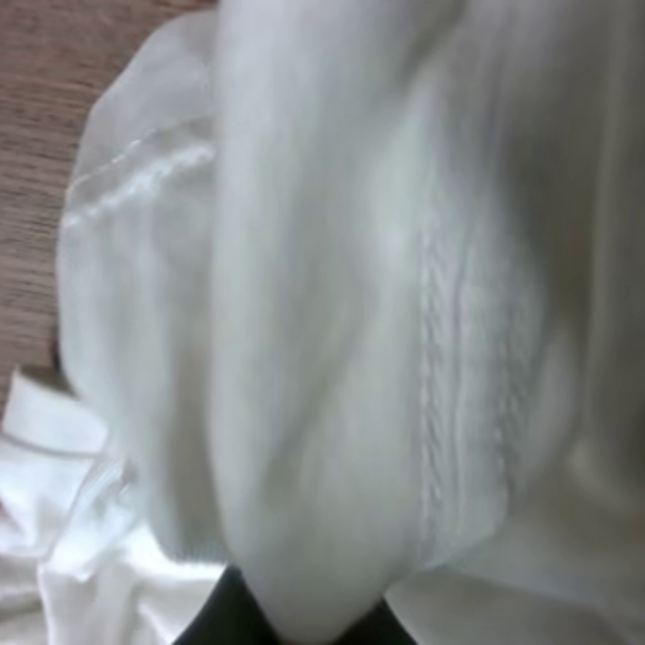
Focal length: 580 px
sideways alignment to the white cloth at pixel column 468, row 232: 1 inch right.
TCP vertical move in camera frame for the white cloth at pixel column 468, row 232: Up.
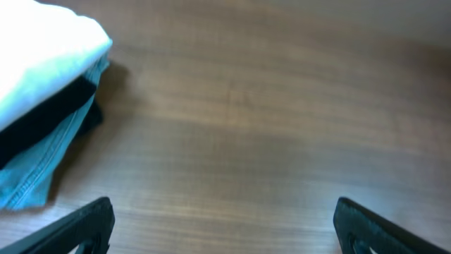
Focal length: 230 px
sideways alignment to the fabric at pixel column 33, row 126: 8 inches left.
